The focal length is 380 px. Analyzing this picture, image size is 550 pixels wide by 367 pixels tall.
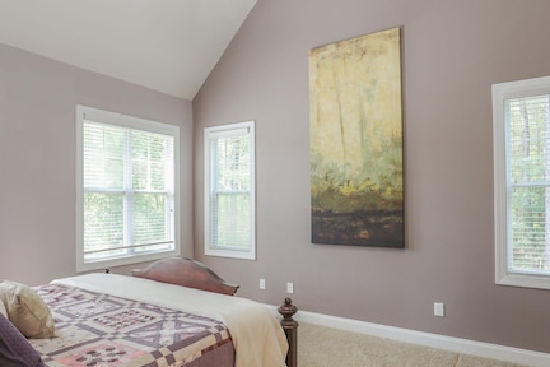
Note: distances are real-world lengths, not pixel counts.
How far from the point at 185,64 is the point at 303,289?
9.79 ft

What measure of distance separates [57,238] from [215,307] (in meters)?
2.20

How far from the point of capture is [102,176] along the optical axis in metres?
3.94

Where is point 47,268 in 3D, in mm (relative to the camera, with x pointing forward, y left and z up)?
(3325, 2116, -788)

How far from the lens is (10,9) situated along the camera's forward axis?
2.89 meters

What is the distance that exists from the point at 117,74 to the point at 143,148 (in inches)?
34.6

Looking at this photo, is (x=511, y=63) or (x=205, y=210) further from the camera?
(x=205, y=210)

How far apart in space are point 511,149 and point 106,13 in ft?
12.3

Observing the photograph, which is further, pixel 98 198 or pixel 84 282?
pixel 98 198

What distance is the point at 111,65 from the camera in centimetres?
390

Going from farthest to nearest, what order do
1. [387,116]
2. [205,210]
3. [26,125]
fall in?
[205,210] > [387,116] > [26,125]

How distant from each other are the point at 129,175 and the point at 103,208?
1.64 ft

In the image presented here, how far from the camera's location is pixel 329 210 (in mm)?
4028

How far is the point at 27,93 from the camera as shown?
3.21 meters

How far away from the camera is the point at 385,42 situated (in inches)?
150

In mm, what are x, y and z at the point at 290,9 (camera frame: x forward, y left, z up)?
(4369, -159, 1951)

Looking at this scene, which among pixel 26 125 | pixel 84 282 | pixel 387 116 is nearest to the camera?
pixel 84 282

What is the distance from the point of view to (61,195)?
3465mm

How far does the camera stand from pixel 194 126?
5.08 m

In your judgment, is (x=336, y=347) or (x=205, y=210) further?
(x=205, y=210)

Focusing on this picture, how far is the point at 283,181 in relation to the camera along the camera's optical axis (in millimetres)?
4374

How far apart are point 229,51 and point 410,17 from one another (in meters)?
2.11

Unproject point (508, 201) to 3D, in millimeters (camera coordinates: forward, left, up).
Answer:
(3336, -1887, -155)
